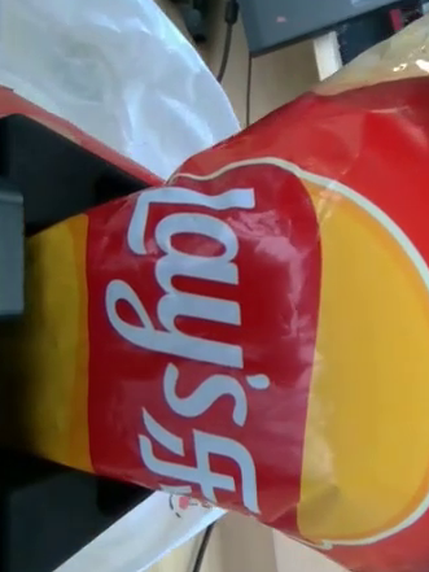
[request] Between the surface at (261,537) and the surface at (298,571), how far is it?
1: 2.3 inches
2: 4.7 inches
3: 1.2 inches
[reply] 1
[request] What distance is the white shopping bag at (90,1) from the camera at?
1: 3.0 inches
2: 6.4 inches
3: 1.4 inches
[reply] 2
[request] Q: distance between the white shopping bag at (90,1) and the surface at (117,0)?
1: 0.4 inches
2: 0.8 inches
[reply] 1
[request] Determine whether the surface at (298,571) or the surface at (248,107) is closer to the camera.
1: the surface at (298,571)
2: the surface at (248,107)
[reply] 1
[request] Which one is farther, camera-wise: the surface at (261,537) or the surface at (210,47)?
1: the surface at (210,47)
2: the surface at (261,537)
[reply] 1
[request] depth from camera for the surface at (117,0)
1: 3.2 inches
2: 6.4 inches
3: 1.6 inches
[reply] 2
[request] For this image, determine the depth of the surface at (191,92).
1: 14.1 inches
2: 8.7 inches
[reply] 2
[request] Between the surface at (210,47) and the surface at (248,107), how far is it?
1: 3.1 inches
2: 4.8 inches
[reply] 2
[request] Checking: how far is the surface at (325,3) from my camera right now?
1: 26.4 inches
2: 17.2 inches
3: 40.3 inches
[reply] 2
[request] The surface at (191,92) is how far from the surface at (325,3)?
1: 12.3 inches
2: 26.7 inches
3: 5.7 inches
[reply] 1
